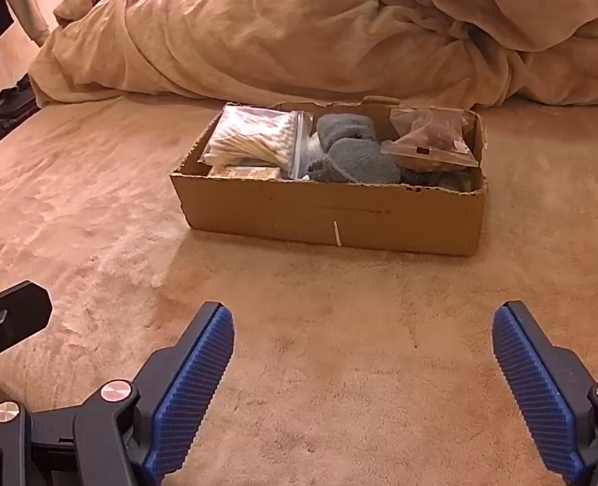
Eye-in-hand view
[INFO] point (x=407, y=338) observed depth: 27.6 cm.
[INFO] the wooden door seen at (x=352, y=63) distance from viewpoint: Wooden door not found.
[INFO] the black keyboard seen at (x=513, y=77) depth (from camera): Can't see any black keyboard.
